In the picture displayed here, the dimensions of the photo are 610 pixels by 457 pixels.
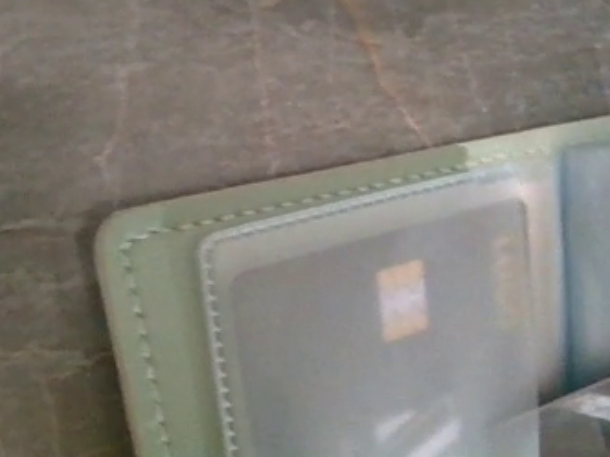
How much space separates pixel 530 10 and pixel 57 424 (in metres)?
0.096

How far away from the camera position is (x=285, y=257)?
4.15 inches

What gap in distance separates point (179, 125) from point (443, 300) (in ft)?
0.162

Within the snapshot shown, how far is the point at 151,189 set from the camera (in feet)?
0.316

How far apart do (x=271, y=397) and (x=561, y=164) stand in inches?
2.47

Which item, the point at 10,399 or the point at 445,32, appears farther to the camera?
the point at 445,32

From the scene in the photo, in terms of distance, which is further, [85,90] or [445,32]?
[445,32]

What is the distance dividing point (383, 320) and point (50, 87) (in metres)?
0.058

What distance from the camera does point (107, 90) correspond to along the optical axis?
0.093 meters

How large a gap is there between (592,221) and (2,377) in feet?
0.312

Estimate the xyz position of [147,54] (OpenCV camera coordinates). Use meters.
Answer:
(-0.020, -0.023, 0.095)

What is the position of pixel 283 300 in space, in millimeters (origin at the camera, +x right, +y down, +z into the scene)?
(-3, 11, 106)

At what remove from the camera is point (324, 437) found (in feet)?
0.359

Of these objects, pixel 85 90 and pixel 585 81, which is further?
pixel 585 81

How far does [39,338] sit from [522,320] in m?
0.076

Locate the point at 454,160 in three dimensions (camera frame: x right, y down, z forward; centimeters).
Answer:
(2.3, -1.0, 11.7)

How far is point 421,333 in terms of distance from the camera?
114mm

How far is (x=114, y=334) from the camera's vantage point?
0.096m

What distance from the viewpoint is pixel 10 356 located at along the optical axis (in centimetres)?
9.0

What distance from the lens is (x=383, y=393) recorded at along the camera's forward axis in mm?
112

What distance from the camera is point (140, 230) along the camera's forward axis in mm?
96
